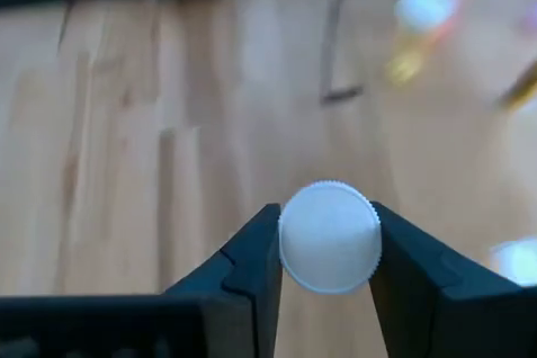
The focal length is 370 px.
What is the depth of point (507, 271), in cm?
14.1
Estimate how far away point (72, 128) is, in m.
0.413
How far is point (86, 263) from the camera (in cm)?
35.1
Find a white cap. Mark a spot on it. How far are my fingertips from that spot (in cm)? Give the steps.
Where the fingertips would meet: at (325, 217), depth ≈ 10.9 cm
White cap: at (329, 224), depth ≈ 9.1 cm
Forward = object depth - fingertip depth = 9.1 - 10.9 = -1.8 cm
Right of the fingertips ≈ -0.1 cm
Down from the fingertips ≈ -0.1 cm
Distance = sqrt(forward^2 + right^2 + down^2) = sqrt((-1.8)^2 + (-0.1)^2 + (-0.1)^2) = 1.8 cm
